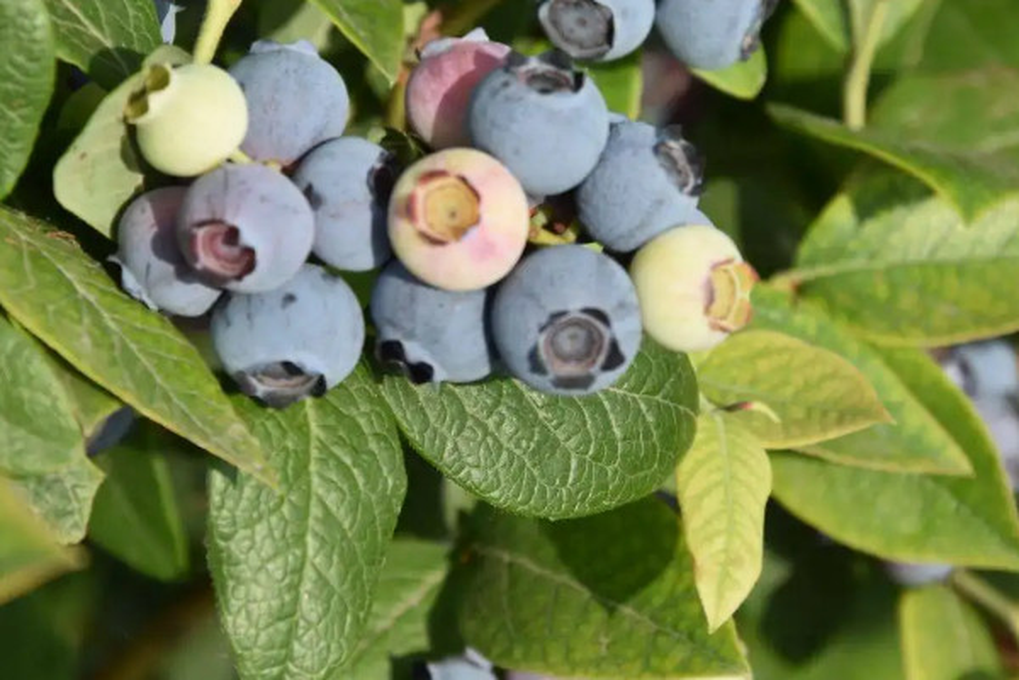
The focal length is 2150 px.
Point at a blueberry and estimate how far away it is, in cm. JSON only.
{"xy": [291, 337], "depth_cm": 21.9}
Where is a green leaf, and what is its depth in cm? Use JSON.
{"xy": [556, 437], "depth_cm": 25.5}
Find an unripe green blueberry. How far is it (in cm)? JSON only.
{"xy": [692, 288], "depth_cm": 22.2}
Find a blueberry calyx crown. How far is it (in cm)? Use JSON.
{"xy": [576, 349], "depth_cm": 21.9}
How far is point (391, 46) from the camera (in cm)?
22.7
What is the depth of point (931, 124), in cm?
34.0
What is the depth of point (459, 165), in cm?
21.3
